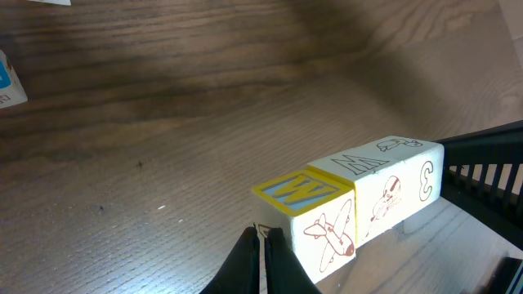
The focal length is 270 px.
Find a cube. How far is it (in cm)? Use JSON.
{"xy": [391, 167], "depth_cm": 10.6}
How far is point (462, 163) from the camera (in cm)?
12.8
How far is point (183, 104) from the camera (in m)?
0.21
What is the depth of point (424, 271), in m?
0.33
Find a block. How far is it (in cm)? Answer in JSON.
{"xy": [304, 202], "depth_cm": 9.1}
